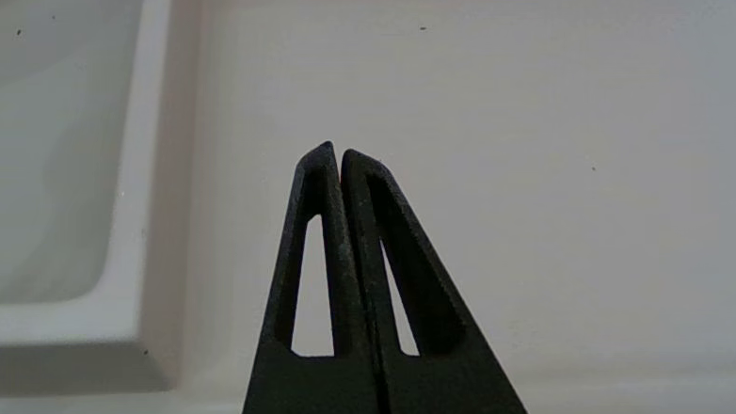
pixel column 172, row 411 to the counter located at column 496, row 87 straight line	23.5 centimeters
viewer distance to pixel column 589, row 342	27.3 centimeters
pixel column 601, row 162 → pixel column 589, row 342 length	9.7 centimeters
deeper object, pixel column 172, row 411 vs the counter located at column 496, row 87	the counter located at column 496, row 87
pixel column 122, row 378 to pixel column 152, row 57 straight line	14.6 centimeters
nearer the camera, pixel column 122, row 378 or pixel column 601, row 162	pixel column 122, row 378
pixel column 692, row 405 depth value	26.2 centimeters
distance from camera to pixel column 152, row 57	27.6 centimeters
